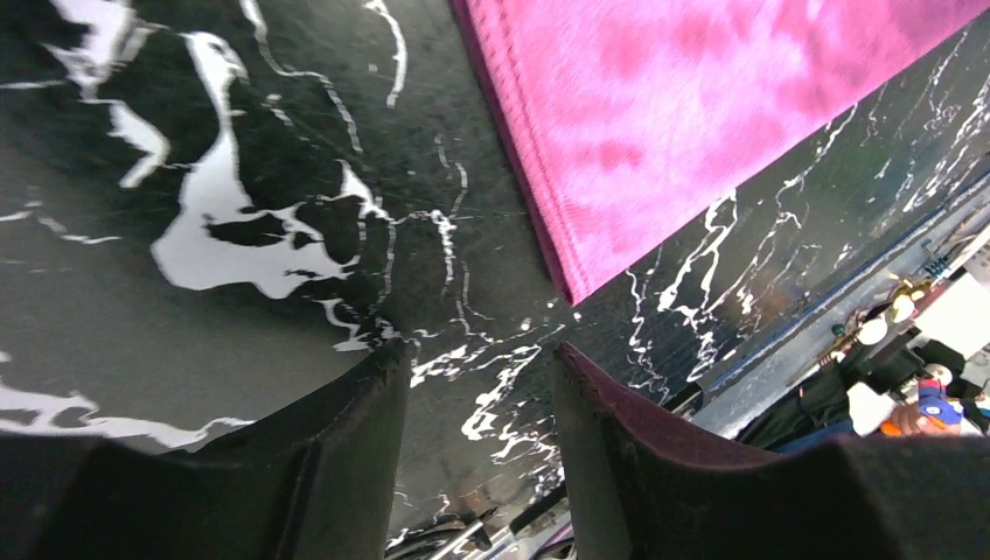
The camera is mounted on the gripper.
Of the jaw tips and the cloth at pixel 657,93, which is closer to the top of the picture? The cloth at pixel 657,93
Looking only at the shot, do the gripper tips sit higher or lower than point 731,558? Higher
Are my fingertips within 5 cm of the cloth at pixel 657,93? No
